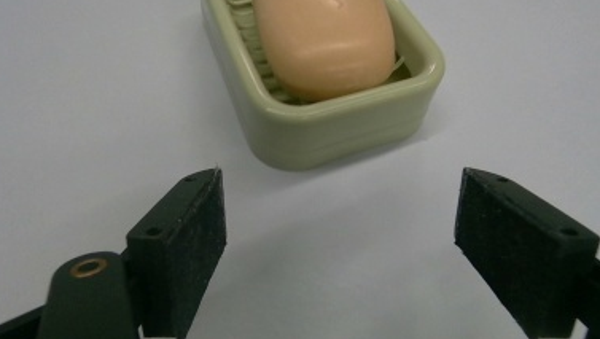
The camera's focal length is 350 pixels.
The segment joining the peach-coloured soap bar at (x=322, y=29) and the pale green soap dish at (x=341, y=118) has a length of 1.4 inches.
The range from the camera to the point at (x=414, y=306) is 4.8 inches.
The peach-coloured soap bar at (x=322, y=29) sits 5.1 inches from the camera.
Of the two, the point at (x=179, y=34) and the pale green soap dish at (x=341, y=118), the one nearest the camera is the pale green soap dish at (x=341, y=118).
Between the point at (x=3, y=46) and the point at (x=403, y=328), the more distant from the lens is the point at (x=3, y=46).
